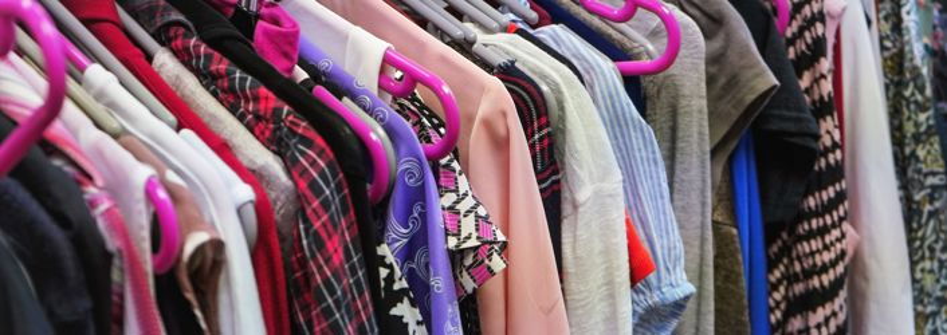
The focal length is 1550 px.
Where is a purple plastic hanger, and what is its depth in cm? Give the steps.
Pixel: (150, 190)
Endpoints: (65, 38), (175, 260)
Apparent size = √((175 - 65)² + (260 - 38)²) = 248 px
Actual size ≈ 22.6 cm
Distance from the camera = focal length · actual size / apparent size = 1550 · 22.6 / 248 = 141.2 cm
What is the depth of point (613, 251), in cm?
183.6
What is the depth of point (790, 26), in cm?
224.2
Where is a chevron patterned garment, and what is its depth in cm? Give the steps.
Pixel: (458, 207)
Endpoints: (412, 94), (487, 279)
Apparent size = √((487 - 412)² + (279 - 94)²) = 200 px
Actual size ≈ 21.8 cm
Distance from the camera = focal length · actual size / apparent size = 1550 · 21.8 / 200 = 168.9 cm
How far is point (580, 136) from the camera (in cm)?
182.0
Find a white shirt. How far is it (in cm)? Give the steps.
Pixel: (232, 184)
Endpoints: (189, 129), (255, 244)
Apparent size = √((255 - 189)² + (244 - 129)²) = 133 px
Actual size ≈ 12.8 cm
Distance from the camera = focal length · actual size / apparent size = 1550 · 12.8 / 133 = 149.2 cm
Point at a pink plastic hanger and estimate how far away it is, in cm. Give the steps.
Pixel: (366, 140)
Endpoints: (321, 86), (386, 193)
Apparent size = √((386 - 321)² + (193 - 86)²) = 125 px
Actual size ≈ 13.1 cm
Distance from the camera = focal length · actual size / apparent size = 1550 · 13.1 / 125 = 162.4 cm
